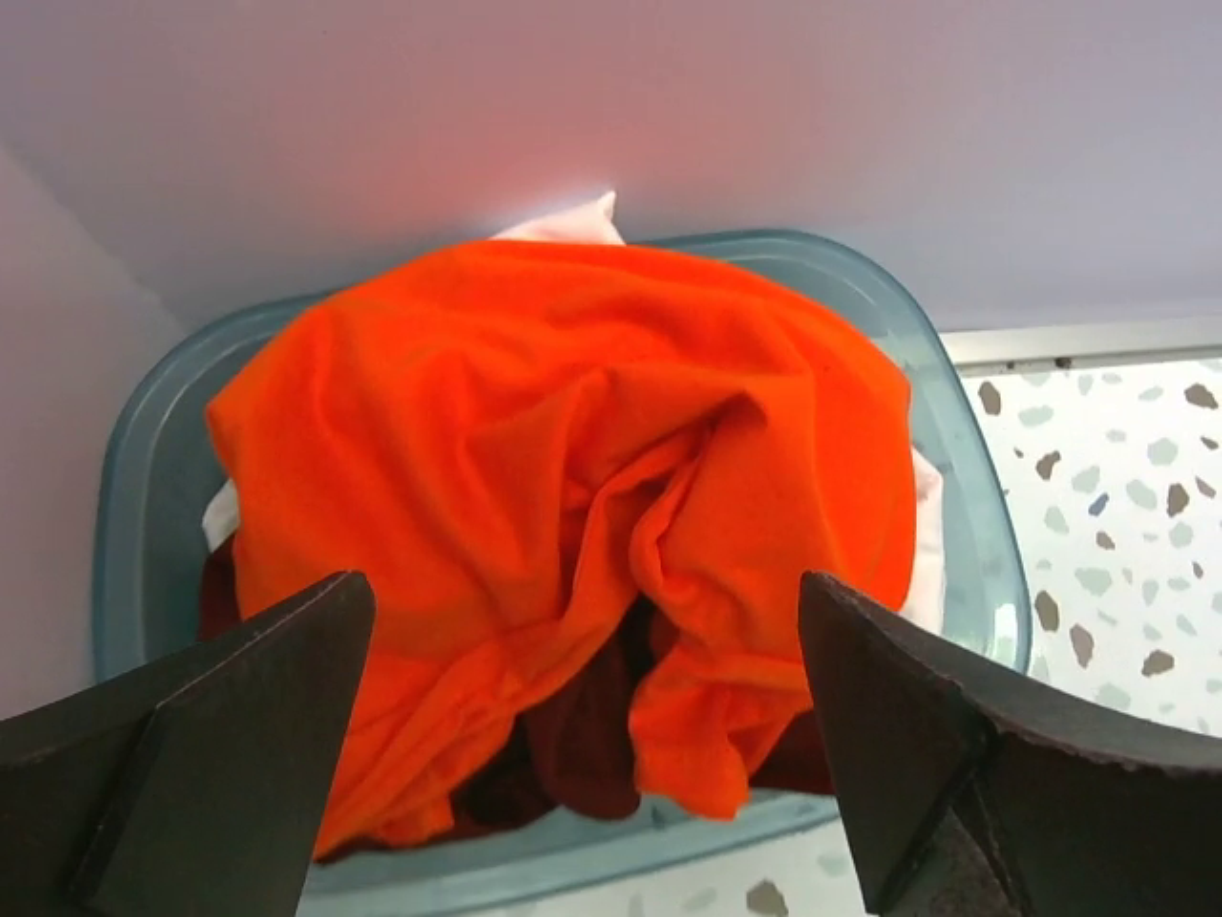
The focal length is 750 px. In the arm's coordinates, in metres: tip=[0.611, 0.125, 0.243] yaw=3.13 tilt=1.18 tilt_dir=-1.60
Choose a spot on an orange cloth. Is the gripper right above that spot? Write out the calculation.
Orange cloth: at (531, 434)
Where the gripper would land: (583, 642)
Gap right in the image ≈ -0.018 m
Gap up in the image ≈ 0.061 m
Image right, in the arm's axes = (cos(yaw), sin(yaw)) = (cos(3.13), sin(3.13)) = (-1.000, 0.012)
Image up, in the arm's axes = (-sin(yaw), cos(yaw)) = (-0.012, -1.000)
Move = gap right × image right + gap up × image up = -0.018 × (-1.000, 0.012) + 0.061 × (-0.012, -1.000) = (0.017, -0.061) m
Goal = tip + move = (0.611, 0.125) + (0.017, -0.061) = (0.628, 0.064) m
Distance to move = √(0.017² + (-0.061)²) = 0.063 m
Lined up (within 0.02 m)? 0.063 ≥ 0.02, so no
